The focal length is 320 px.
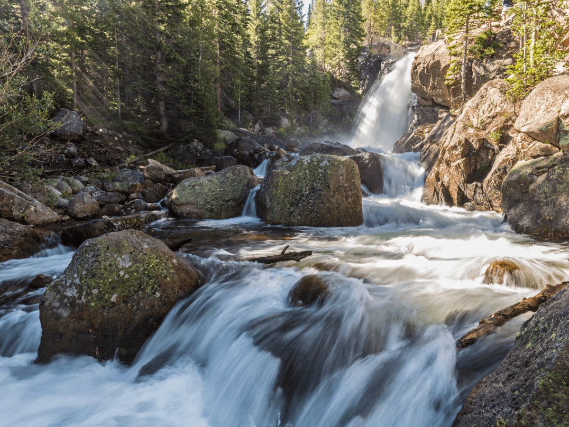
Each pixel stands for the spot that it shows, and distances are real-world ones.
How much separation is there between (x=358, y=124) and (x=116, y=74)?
21.8 m

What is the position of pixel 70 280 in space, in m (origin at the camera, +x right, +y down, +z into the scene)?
(-2.41, 0.76, 3.65)

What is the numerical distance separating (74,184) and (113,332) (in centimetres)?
1063

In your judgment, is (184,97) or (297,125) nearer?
(184,97)

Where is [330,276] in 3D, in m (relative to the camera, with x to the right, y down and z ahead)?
(0.62, 0.84, 4.28)

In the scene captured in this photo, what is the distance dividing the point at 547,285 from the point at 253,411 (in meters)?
3.08

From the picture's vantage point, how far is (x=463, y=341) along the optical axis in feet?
8.74

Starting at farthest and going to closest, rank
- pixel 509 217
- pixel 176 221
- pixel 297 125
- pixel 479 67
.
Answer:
pixel 297 125
pixel 479 67
pixel 176 221
pixel 509 217

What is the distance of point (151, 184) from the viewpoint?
43.0ft

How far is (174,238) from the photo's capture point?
24.7 feet

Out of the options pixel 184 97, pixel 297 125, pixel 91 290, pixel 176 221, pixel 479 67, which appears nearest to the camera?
pixel 91 290

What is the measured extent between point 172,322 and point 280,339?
55.9 inches

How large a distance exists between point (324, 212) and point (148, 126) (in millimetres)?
16494

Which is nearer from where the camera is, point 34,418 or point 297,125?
point 34,418

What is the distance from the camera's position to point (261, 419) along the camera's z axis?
2713 millimetres

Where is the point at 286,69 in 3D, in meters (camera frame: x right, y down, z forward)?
(0.27, -15.96, 35.47)

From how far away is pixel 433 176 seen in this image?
1035cm

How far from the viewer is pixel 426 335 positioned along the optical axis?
293cm

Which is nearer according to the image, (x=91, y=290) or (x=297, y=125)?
(x=91, y=290)

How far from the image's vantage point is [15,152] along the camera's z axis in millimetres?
9719

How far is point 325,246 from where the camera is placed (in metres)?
6.37

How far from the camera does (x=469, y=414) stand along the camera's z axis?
5.99 feet

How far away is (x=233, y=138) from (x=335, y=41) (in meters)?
31.4
